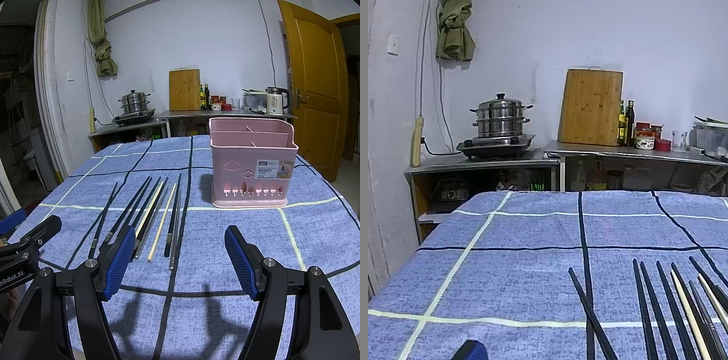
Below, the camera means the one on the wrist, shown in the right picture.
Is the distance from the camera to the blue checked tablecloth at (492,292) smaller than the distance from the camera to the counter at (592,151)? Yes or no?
Yes.
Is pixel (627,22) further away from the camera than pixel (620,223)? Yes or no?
Yes.
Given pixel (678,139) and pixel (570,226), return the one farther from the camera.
pixel (678,139)
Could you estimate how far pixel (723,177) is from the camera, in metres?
1.56
